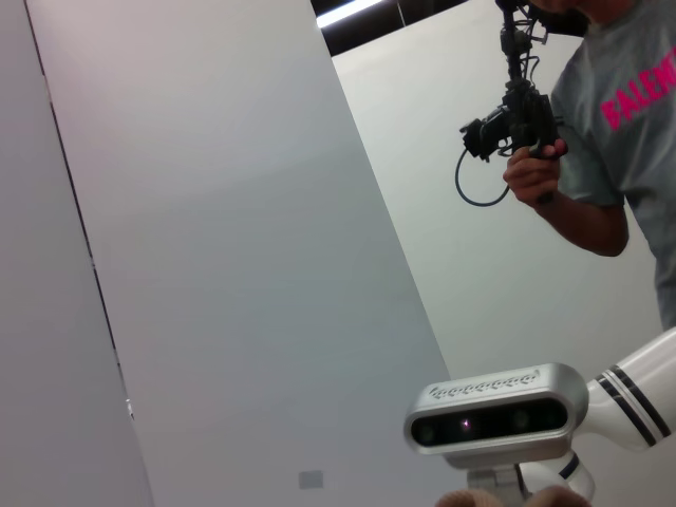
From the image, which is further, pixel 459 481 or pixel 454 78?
pixel 454 78

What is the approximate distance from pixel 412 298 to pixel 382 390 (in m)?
0.12

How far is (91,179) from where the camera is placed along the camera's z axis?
0.93 m

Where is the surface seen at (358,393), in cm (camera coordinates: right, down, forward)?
(3.6, 17.6, 82.9)

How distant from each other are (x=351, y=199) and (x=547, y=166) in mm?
286

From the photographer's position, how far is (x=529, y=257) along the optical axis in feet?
8.55

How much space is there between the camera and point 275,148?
89.5 centimetres

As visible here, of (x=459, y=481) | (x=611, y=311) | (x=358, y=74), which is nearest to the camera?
(x=459, y=481)

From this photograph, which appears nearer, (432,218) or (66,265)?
(66,265)

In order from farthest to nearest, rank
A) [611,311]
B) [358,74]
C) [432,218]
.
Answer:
1. [358,74]
2. [432,218]
3. [611,311]

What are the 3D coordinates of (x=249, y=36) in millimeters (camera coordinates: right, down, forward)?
(-115, -314, 923)

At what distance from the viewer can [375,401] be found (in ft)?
2.70

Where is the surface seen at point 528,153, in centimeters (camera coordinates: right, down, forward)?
(28.1, -14.6, 91.9)

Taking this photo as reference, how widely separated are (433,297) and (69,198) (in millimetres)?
2064

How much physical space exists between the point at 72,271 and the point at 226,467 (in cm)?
32.9

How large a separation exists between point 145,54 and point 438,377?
618mm

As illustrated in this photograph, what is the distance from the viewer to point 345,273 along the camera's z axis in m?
0.86

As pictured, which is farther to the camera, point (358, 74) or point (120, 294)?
point (358, 74)

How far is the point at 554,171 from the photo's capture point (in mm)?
921

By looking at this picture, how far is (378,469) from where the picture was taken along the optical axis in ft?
2.65

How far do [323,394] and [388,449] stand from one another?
10.6 cm

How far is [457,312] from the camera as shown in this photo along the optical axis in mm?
2717

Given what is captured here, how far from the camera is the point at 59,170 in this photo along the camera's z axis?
3.004 ft
